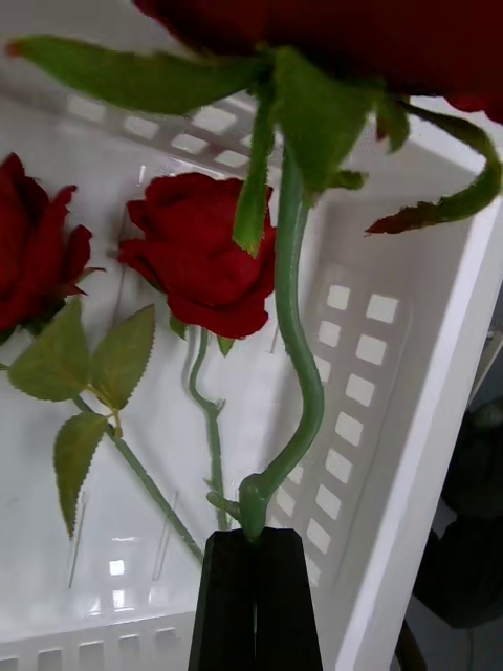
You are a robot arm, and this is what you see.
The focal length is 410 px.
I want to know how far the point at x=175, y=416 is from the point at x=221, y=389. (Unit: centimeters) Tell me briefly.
Estimated: 3.5 cm.

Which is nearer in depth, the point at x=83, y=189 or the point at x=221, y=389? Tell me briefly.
The point at x=83, y=189, I think.

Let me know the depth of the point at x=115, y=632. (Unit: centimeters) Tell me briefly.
About 28.4 cm.

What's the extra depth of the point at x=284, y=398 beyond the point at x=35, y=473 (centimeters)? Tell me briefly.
I'd say 5.4 cm.

